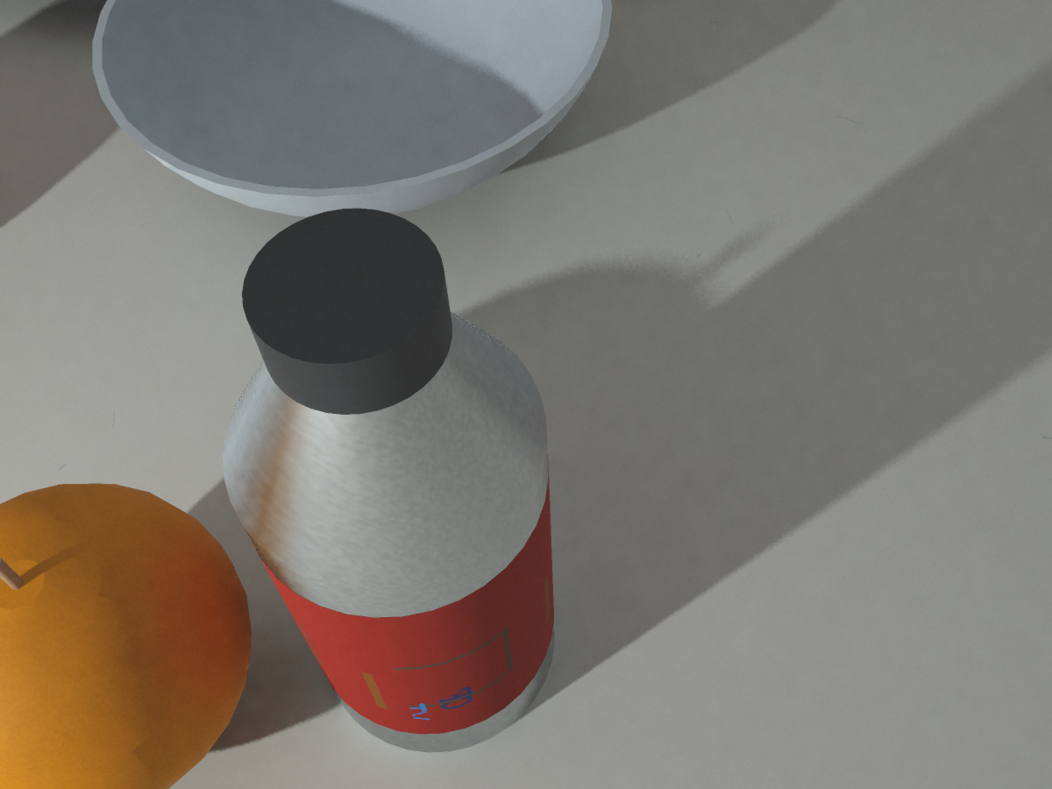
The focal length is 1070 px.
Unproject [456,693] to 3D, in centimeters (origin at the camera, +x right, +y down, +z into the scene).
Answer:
(-1.5, 6.3, 22.5)

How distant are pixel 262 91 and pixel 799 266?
0.660 ft

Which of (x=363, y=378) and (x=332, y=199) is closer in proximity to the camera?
(x=363, y=378)

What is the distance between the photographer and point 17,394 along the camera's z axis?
0.32 metres

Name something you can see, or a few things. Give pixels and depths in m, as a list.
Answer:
- bowl (344,92): 0.388 m

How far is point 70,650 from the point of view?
207mm

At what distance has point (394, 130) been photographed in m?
0.38

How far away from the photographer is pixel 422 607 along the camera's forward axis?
0.19m

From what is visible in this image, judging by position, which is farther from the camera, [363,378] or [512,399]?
[512,399]

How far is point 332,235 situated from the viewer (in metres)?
0.16

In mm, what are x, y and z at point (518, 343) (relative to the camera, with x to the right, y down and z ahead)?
(-2, -16, 326)

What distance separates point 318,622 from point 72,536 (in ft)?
0.19

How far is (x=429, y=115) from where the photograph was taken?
1.244 feet

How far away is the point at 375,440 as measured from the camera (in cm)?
16.6

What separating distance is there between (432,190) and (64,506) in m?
0.14

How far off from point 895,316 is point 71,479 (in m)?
0.25

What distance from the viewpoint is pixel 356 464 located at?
0.549 ft

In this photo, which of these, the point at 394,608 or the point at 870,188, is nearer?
the point at 394,608
